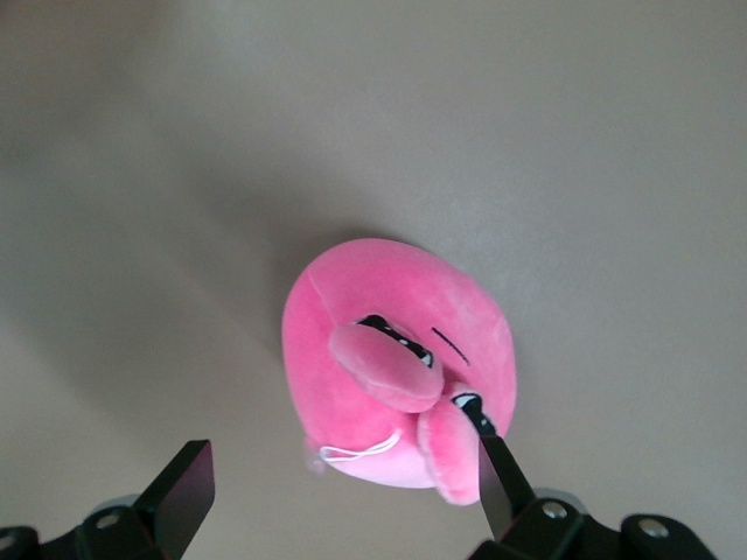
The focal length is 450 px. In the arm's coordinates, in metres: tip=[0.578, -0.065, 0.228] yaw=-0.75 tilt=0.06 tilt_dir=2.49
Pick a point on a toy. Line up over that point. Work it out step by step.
Toy: pixel (395, 338)
Going straight down, the gripper lands at: (359, 393)
Offset right in the picture ≈ 0.017 m
Offset up in the picture ≈ 0.023 m
Picture right, in the arm's axes = (cos(yaw), sin(yaw)) = (cos(-0.75), sin(-0.75)) = (0.732, -0.682)
Picture up, in the arm's axes = (-sin(yaw), cos(yaw)) = (0.682, 0.732)
Move = offset right × picture right + offset up × picture up = 0.017 × (0.732, -0.682) + 0.023 × (0.682, 0.732) = (0.028, 0.005) m
Target = tip + move = (0.578, -0.065) + (0.028, 0.005) = (0.606, -0.060) m
Distance to move = √(0.028² + 0.005²) = 0.028 m
Lined up before the move (within 0.02 m)? 0.028 ≥ 0.02, so no
